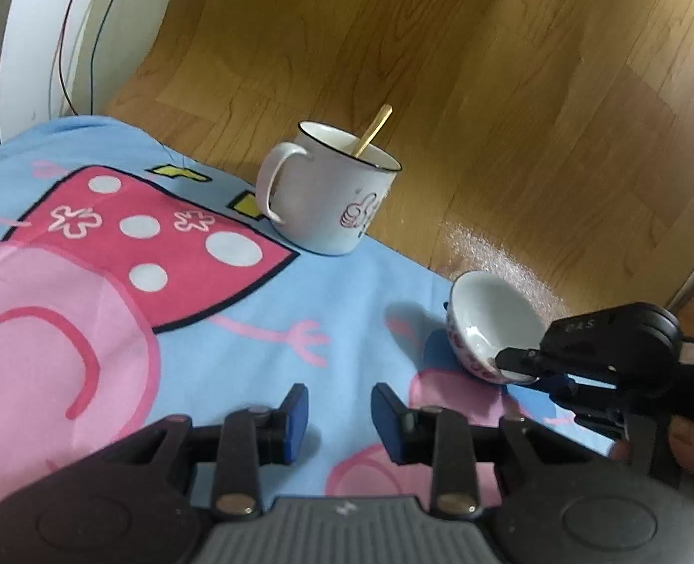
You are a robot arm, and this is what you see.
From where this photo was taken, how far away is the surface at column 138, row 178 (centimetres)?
27.6 cm
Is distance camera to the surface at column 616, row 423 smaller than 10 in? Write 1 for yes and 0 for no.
1
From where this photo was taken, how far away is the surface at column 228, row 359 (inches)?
7.0 in
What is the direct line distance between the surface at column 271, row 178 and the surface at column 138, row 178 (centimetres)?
13.0 cm
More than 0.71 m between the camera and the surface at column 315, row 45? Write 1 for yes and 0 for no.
0
